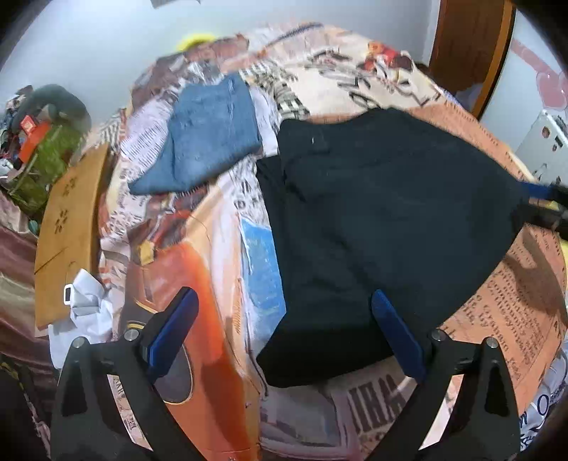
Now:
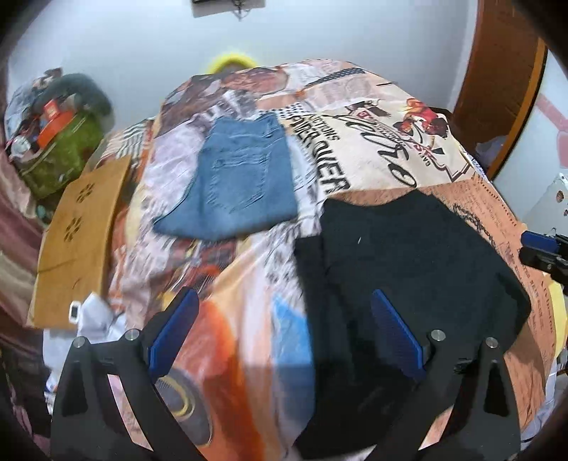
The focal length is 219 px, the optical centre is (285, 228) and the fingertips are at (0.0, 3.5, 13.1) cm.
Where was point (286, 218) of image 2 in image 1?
[250, 151]
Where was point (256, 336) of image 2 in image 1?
[226, 259]
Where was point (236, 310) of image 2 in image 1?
[208, 242]
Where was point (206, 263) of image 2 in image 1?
[180, 209]
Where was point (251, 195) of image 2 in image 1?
[218, 141]
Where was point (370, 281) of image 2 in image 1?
[330, 180]
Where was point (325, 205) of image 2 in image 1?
[281, 125]
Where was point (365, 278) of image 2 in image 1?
[324, 177]
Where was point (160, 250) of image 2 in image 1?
[137, 207]
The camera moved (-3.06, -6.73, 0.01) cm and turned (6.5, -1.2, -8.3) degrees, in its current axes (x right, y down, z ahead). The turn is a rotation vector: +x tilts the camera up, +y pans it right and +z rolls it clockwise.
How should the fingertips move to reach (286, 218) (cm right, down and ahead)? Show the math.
In image 1: (250, 151)
Lens distortion: too large to triangulate
Estimated depth ~ 30.7 cm
Right of the camera = (x - centre x) * depth / focal length = (286 - 285) * 30.7 / 219 = 0.1 cm
Down from the camera = (y - centre y) * depth / focal length = (218 - 228) * 30.7 / 219 = -1.4 cm
From the fingertips = (right, down, depth) - fingertips = (0.1, -1.4, 30.7) - (0.0, 3.5, 13.1) = (0.1, -4.9, 17.6) cm
Between the fingers? no
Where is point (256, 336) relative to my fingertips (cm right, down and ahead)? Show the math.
In image 1: (226, 259)
Lens distortion: too large to triangulate
Estimated depth ~ 21.3 cm
Right of the camera ~ -3.1 cm
Down from the camera ~ 11.6 cm
From the fingertips = (right, down, depth) - fingertips = (-3.1, 11.6, 21.3) - (0.0, 3.5, 13.1) = (-3.1, 8.1, 8.2) cm
Between the fingers? no
